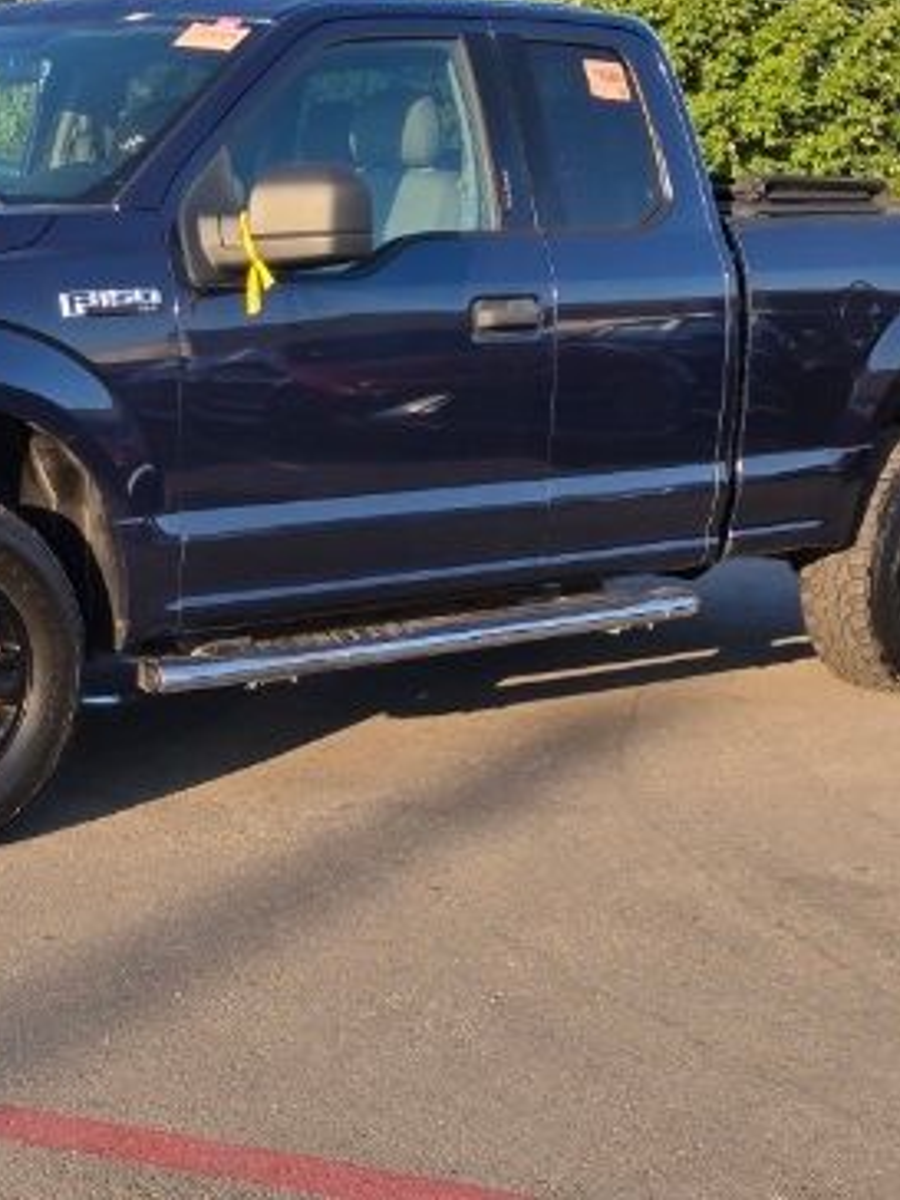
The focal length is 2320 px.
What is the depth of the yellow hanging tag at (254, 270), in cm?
553.5
